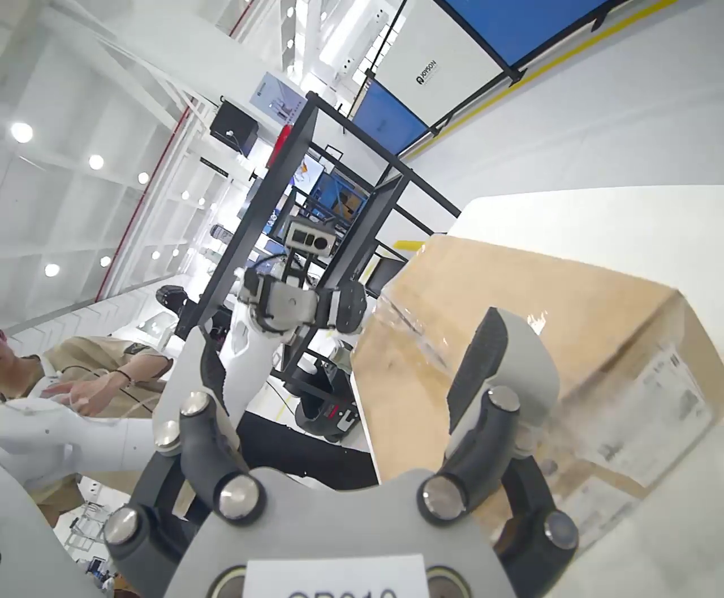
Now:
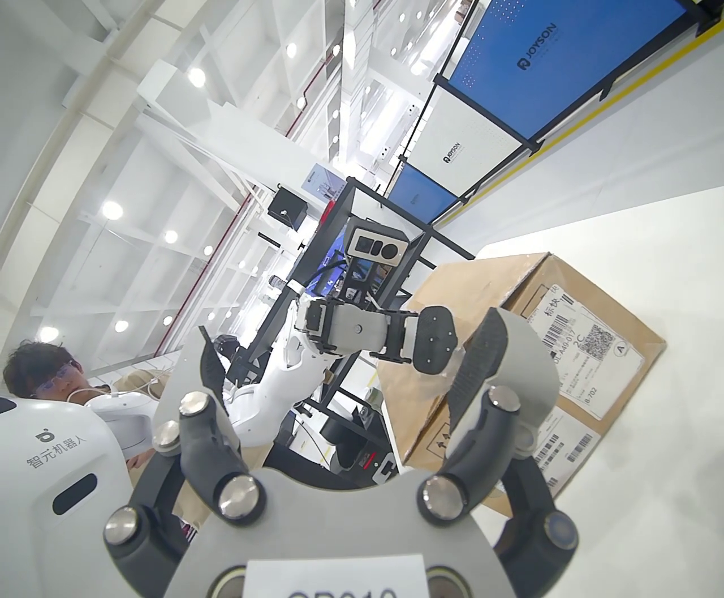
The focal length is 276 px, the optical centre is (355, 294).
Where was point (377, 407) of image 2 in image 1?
[343, 366]
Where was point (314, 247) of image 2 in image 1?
[268, 186]
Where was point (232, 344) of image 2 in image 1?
[178, 296]
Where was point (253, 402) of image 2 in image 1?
hidden
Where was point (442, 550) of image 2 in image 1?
on the gripper
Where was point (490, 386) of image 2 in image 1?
on the gripper
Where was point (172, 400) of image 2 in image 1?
on the gripper
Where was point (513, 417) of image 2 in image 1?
on the gripper
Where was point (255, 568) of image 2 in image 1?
on the gripper
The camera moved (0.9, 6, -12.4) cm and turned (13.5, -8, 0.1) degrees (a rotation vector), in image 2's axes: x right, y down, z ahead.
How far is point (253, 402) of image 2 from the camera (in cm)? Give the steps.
In image 1: hidden, so can't triangulate
Depth by eye ~ 48.8 cm
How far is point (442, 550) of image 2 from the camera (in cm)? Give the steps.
In image 1: it moves with the camera, so can't triangulate
Depth by eye ~ 5.2 cm
